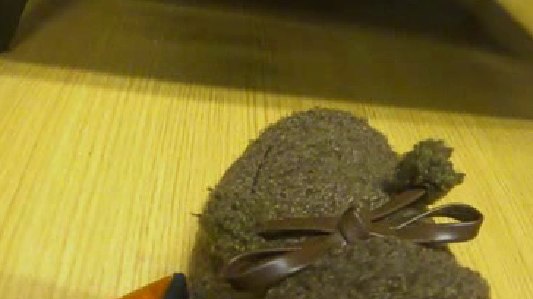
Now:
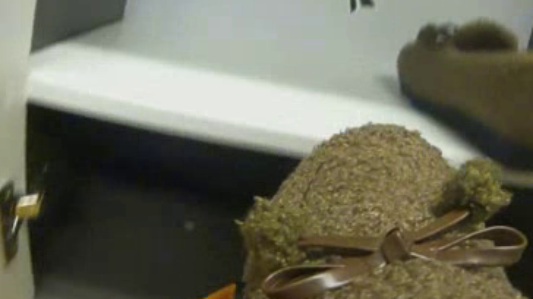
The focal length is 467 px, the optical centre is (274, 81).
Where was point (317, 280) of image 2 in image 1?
on the gripper
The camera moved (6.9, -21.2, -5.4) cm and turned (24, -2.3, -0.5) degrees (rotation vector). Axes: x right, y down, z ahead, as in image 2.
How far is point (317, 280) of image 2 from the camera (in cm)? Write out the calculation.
In image 1: it moves with the camera, so can't triangulate
Estimated depth: about 10.5 cm
